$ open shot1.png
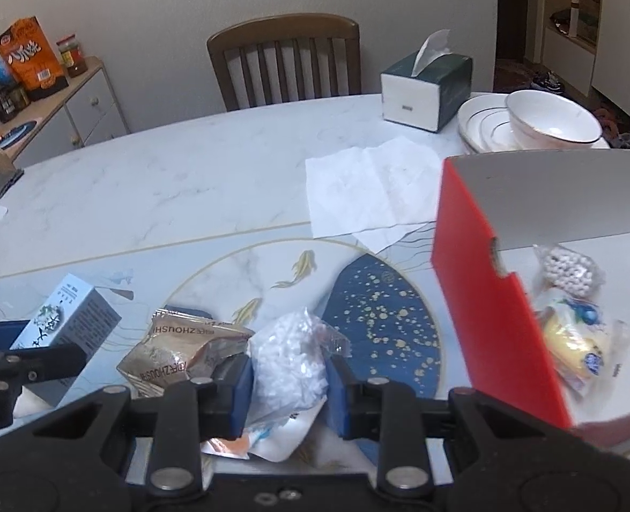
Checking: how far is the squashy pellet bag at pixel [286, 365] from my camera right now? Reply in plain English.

The squashy pellet bag at pixel [286, 365] is at a depth of 0.135m.

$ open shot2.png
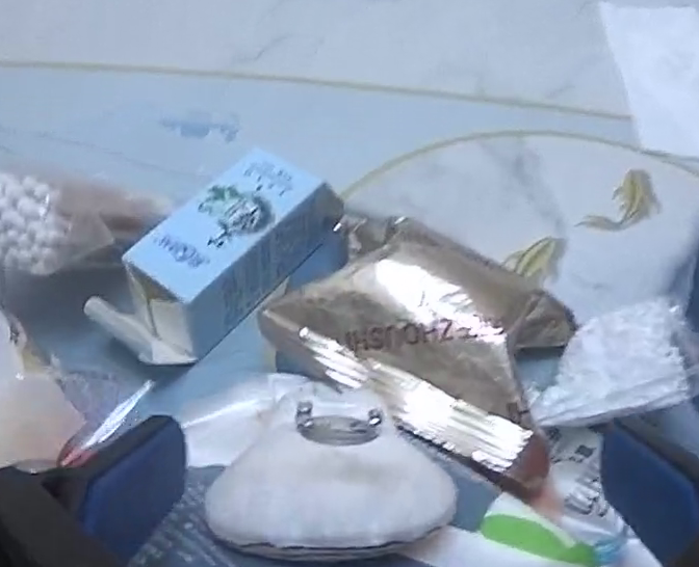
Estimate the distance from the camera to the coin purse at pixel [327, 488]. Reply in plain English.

The scene depth at the coin purse at pixel [327, 488] is 0.159m.

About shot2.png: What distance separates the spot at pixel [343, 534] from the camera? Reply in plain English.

The scene depth at the spot at pixel [343, 534] is 0.155m.

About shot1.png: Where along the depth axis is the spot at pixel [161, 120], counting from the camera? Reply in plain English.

Measured from the camera, the spot at pixel [161, 120] is 1.240m away.

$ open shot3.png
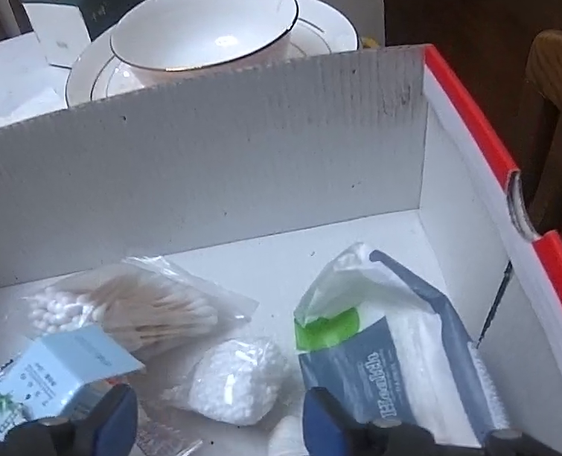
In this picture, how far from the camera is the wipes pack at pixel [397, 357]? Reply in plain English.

The estimated depth of the wipes pack at pixel [397, 357] from the camera is 0.188m.

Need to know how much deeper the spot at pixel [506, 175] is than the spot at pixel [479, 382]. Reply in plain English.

Measured from the camera, the spot at pixel [506, 175] sits behind the spot at pixel [479, 382] by 0.025m.

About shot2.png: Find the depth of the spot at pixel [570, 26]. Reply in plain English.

The range from the camera to the spot at pixel [570, 26] is 0.416m.

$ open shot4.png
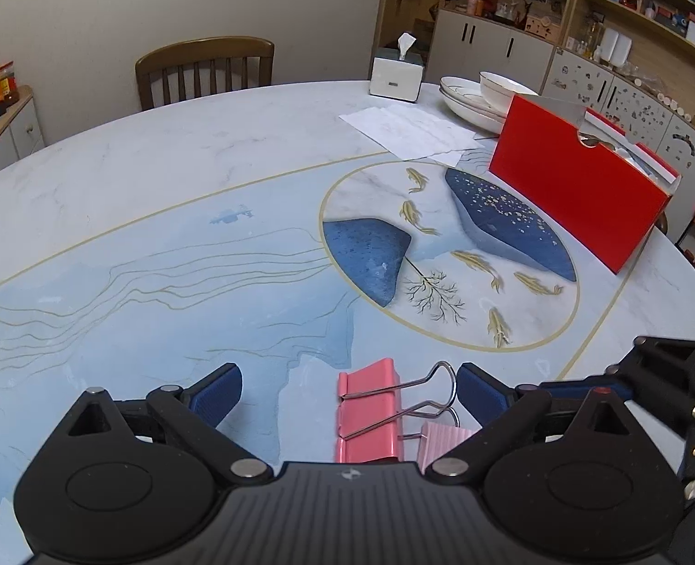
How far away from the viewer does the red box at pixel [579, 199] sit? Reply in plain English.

The camera is separated from the red box at pixel [579, 199] by 0.301m.

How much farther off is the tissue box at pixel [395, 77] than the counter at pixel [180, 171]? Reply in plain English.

Taking the counter at pixel [180, 171] as the reference, the tissue box at pixel [395, 77] is farther away by 0.198m.

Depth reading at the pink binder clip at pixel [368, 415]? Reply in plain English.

In this image, the depth of the pink binder clip at pixel [368, 415] is roughly 0.153m.

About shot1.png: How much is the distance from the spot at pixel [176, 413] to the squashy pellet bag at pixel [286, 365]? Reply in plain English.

Going straight from the spot at pixel [176, 413] to the squashy pellet bag at pixel [286, 365] covers 0.063m.

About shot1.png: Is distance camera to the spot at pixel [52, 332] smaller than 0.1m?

no

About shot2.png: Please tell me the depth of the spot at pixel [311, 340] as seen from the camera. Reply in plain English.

The camera sees the spot at pixel [311, 340] at a depth of 0.224m.

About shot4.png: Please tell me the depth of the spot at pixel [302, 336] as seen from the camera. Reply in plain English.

From where the picture was taken, the spot at pixel [302, 336] is about 0.201m away.

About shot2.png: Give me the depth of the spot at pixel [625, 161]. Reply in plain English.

In camera coordinates, the spot at pixel [625, 161] has a depth of 0.342m.

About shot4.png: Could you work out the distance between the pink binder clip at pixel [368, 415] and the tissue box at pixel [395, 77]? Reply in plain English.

The estimated distance from the tissue box at pixel [395, 77] to the pink binder clip at pixel [368, 415] is 0.548m.

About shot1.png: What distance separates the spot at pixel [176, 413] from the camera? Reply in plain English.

The distance between the lens and the spot at pixel [176, 413] is 0.075m.

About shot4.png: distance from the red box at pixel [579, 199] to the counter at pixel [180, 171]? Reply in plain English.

Between the red box at pixel [579, 199] and the counter at pixel [180, 171], the distance is 0.422m.

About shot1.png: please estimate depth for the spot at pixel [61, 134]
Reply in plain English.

The distance between the lens and the spot at pixel [61, 134] is 0.825m.

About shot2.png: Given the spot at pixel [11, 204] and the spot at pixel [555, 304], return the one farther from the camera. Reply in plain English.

Of the pair the spot at pixel [11, 204] and the spot at pixel [555, 304], the one farther out is the spot at pixel [555, 304].

